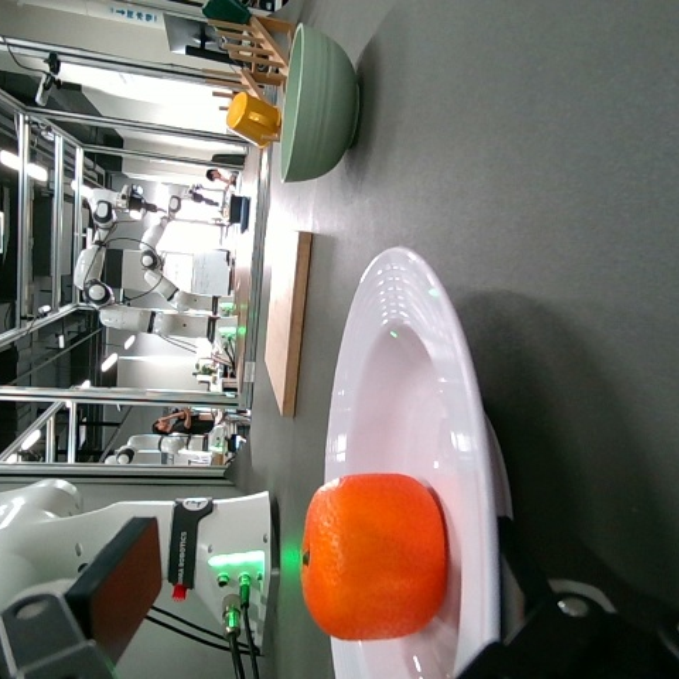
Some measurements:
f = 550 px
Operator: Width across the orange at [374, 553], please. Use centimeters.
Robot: Approx. 6.1 cm
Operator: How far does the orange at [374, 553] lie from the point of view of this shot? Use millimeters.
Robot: Approx. 214 mm
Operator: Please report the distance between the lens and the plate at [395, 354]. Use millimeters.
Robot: Approx. 260 mm
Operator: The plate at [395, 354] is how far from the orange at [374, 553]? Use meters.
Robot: Approx. 0.091 m
